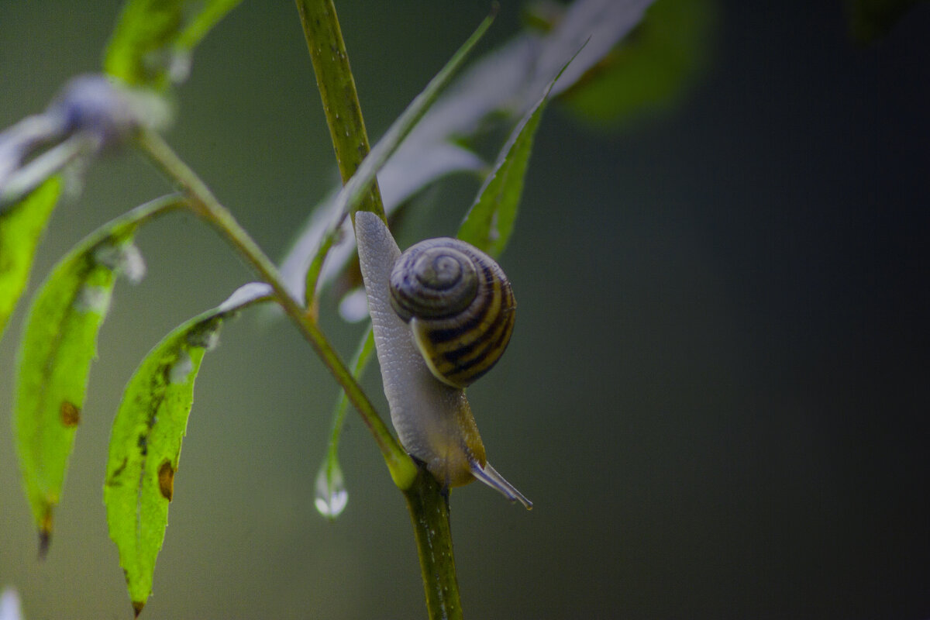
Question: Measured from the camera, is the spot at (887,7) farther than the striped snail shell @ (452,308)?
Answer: Yes

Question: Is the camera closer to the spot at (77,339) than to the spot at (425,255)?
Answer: Yes

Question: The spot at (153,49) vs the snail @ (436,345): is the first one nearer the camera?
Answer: Yes

